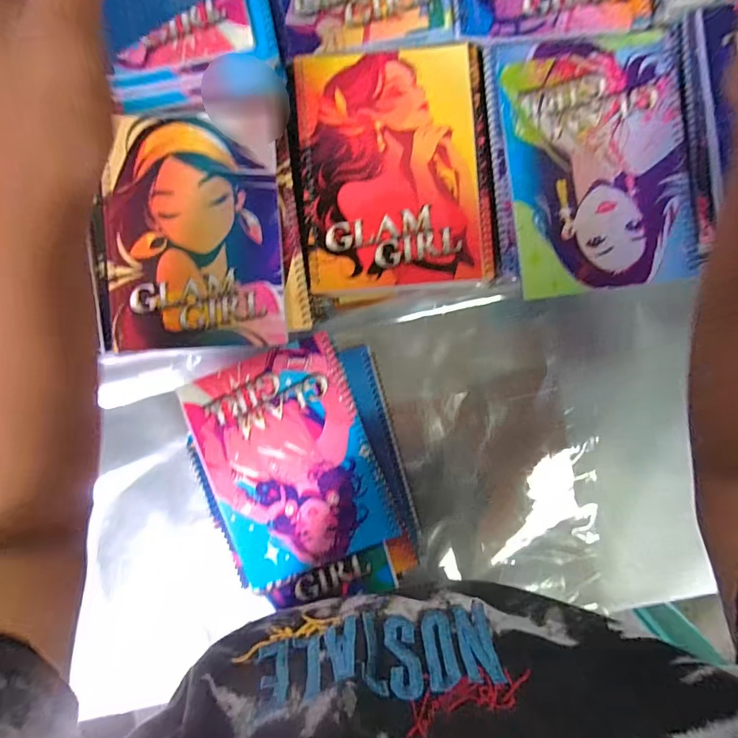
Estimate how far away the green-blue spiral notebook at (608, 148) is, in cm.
35.2
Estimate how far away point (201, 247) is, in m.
0.349
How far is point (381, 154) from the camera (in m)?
0.348
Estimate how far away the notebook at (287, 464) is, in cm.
38.1
